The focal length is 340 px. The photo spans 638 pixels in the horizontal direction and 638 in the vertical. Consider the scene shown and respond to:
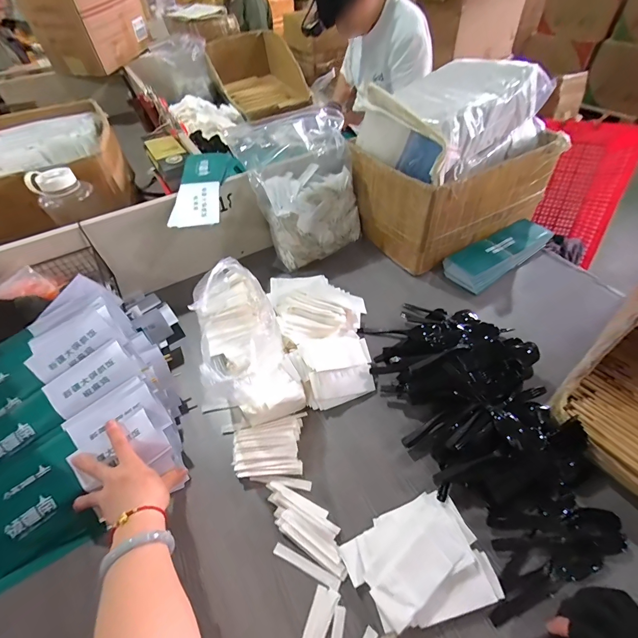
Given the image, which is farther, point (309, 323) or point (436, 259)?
point (436, 259)

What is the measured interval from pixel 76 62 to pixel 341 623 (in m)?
2.085

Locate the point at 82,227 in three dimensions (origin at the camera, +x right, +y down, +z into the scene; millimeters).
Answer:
(-448, -173, 638)

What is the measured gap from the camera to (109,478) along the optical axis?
1.417ft

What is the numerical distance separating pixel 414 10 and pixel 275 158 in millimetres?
773

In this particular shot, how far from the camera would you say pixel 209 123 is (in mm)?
1329

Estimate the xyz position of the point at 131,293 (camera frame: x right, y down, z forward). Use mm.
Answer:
(-430, -58, 771)

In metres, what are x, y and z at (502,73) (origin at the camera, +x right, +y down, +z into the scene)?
(0.368, -0.494, 0.675)

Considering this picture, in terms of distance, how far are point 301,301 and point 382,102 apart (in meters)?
0.411

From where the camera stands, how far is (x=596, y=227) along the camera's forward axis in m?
1.369

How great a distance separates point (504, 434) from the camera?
1.520 ft

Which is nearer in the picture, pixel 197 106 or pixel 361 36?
pixel 361 36

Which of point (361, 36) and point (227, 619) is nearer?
point (227, 619)

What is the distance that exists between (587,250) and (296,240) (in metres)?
1.335

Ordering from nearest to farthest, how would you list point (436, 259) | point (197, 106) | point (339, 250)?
1. point (436, 259)
2. point (339, 250)
3. point (197, 106)

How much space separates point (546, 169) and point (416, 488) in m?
0.739

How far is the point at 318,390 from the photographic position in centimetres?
55.4

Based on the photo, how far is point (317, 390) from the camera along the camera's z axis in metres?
0.554

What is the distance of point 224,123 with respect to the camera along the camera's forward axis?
137.5 cm

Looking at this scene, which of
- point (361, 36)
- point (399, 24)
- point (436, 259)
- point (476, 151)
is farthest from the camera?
point (361, 36)

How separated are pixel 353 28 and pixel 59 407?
4.721 ft

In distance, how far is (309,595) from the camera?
40.7 cm

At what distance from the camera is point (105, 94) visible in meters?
1.562
